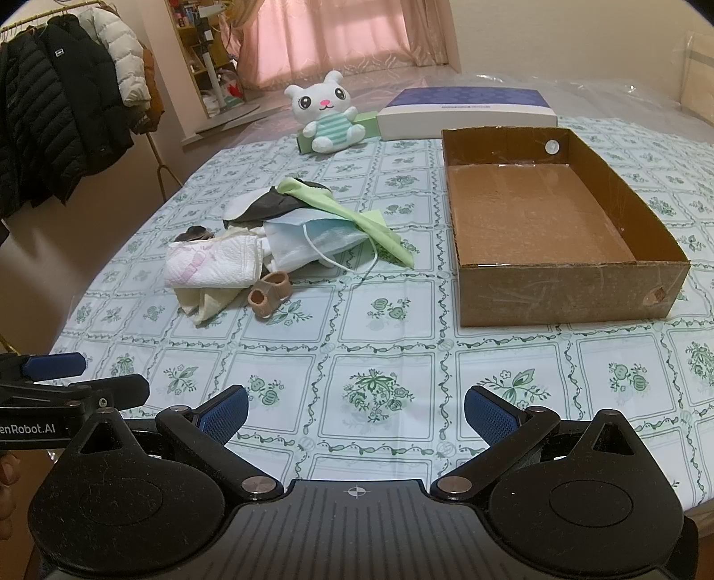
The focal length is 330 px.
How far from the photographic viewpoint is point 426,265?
334 mm

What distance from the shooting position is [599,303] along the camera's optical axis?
218 millimetres

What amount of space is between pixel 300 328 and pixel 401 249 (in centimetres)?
12.8

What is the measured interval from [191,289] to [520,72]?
4.894 ft

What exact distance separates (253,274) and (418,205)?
231 millimetres

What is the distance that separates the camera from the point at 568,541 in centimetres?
3.8

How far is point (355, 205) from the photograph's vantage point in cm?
45.0

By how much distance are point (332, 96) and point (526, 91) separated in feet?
1.526

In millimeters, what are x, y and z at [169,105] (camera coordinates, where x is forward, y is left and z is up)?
(1352, 1000, 1089)

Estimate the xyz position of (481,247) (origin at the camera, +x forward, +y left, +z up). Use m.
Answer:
(0.333, -0.133, 0.063)

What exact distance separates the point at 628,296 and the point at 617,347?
43 mm

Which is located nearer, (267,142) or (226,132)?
(267,142)

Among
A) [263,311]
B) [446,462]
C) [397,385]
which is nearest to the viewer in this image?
[446,462]

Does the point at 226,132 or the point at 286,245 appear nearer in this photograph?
the point at 286,245

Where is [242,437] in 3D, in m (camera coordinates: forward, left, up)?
(0.244, 0.091, -0.104)

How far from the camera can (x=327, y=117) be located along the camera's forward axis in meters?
0.586

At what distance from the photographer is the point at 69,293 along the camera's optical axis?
1.045 m

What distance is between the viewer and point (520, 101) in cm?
53.5

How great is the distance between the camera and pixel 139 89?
77.4 centimetres

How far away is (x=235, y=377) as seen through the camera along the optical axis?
11.27 inches

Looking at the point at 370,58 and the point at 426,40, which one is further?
the point at 370,58

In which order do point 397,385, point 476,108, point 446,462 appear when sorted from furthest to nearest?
point 476,108 → point 397,385 → point 446,462

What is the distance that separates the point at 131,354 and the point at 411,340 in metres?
0.324
